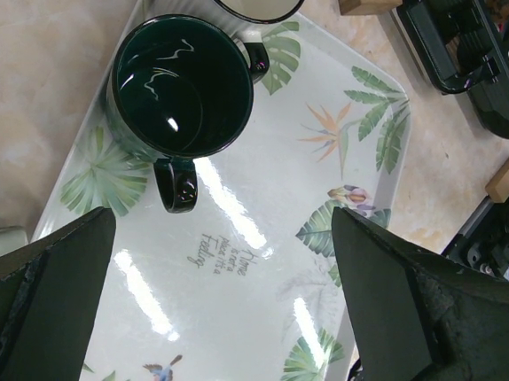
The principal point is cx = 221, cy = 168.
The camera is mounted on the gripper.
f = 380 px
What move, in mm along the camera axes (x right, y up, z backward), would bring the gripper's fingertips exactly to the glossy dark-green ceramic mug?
(-33, 81, -161)
